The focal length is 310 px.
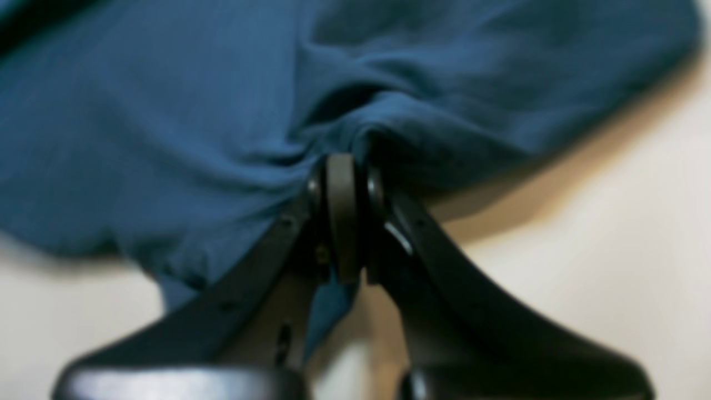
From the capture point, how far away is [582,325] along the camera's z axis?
0.109 metres

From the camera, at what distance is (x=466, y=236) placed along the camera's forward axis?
126 millimetres

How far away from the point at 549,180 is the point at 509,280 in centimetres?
4.6

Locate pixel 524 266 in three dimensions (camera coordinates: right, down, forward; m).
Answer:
(0.066, 0.026, 0.119)

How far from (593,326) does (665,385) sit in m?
0.026

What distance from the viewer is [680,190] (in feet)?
0.386

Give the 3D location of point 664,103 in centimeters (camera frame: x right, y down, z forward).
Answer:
(13.1, -4.2, 12.8)

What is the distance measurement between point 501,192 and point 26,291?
0.239 meters

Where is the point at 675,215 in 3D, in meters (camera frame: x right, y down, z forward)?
(0.123, 0.006, 0.115)

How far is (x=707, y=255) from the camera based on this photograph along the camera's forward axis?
0.358 feet

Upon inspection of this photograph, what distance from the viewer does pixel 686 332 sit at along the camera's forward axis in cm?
10.3

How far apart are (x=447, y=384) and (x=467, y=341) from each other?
0.018m

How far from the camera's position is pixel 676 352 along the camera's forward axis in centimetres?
10.1

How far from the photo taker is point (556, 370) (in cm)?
3.9

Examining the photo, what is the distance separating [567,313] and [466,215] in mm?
50

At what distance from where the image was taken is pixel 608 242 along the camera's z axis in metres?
0.117

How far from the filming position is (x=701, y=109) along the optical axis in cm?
12.7

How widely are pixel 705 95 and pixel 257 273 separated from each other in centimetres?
19.3
